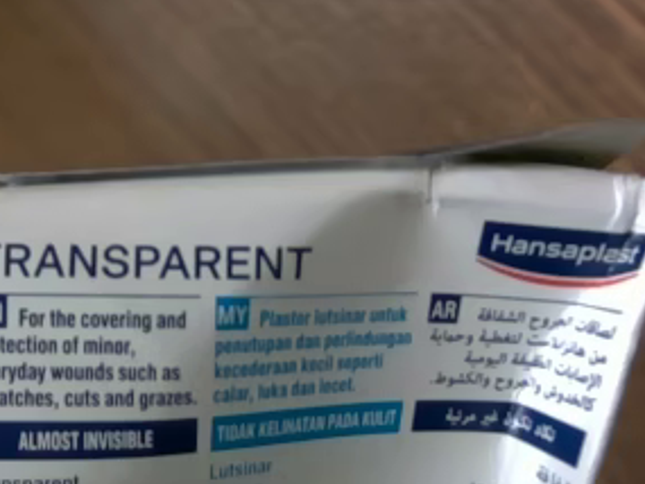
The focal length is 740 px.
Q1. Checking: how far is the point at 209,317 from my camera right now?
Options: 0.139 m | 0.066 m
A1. 0.066 m

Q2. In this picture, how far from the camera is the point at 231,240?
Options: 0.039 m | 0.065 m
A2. 0.065 m

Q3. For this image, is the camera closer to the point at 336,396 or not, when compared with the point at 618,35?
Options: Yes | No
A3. Yes

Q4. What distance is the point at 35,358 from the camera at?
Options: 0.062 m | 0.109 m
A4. 0.062 m

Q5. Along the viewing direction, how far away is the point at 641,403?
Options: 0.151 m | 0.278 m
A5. 0.151 m

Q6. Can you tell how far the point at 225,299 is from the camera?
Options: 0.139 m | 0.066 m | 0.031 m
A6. 0.066 m

